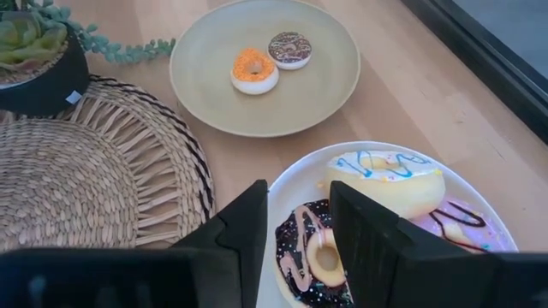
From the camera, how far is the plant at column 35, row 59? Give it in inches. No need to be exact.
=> 9 in
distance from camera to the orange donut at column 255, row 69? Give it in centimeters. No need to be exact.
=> 28 cm
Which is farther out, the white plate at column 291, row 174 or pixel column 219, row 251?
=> The white plate at column 291, row 174
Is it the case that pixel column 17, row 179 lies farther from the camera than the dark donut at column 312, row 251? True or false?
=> True
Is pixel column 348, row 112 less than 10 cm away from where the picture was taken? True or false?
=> False
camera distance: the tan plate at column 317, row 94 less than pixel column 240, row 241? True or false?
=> False
